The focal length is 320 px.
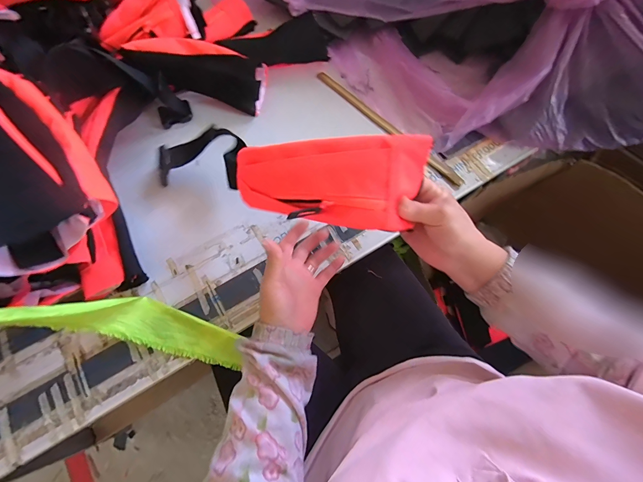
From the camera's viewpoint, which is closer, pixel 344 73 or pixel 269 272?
pixel 269 272

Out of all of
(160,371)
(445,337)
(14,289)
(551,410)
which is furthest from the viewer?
(445,337)

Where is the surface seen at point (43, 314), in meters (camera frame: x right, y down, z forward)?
(-0.305, 0.080, 0.348)

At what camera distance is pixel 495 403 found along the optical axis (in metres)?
0.268

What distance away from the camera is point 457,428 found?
0.261 m

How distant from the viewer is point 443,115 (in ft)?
1.821

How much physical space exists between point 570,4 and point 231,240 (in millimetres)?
610

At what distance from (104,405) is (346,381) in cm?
35.4

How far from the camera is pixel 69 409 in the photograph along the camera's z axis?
419mm

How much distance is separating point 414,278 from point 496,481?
369 millimetres

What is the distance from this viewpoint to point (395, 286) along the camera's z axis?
21.41 inches

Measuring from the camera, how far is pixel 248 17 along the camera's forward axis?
0.590 metres

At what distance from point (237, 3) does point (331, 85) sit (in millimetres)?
239

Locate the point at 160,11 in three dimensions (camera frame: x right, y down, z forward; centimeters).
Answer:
(-27.2, -38.9, 51.5)

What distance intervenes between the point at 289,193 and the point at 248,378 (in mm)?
206

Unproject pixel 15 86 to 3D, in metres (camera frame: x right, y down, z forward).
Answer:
(-0.370, -0.188, 0.372)

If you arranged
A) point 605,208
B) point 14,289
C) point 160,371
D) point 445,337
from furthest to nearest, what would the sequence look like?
point 605,208, point 445,337, point 160,371, point 14,289

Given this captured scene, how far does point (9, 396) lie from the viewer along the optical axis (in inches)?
16.61

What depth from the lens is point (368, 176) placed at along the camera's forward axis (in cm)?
32.8

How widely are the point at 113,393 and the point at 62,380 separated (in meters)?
0.072

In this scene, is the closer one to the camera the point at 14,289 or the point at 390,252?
the point at 14,289

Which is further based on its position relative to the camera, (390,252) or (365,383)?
(390,252)

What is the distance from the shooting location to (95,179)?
388mm
